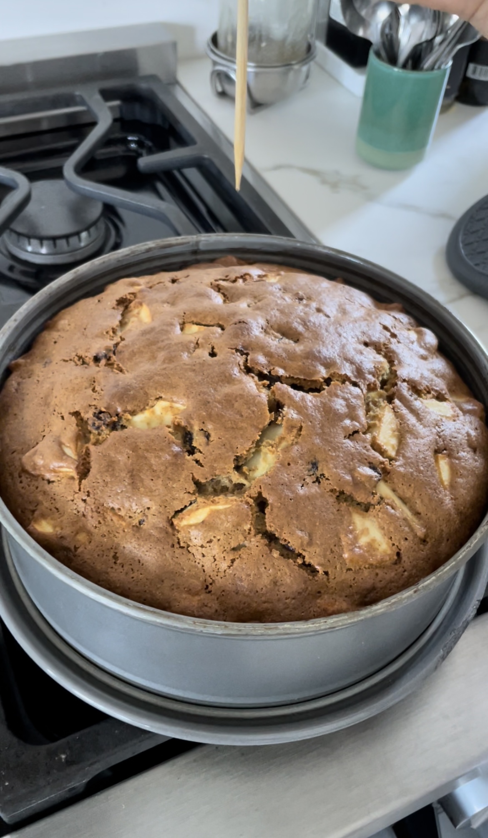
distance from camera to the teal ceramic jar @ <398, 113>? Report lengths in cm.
Roughly 99.7 cm.
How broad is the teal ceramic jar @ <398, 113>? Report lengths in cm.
Roughly 7.7 cm.
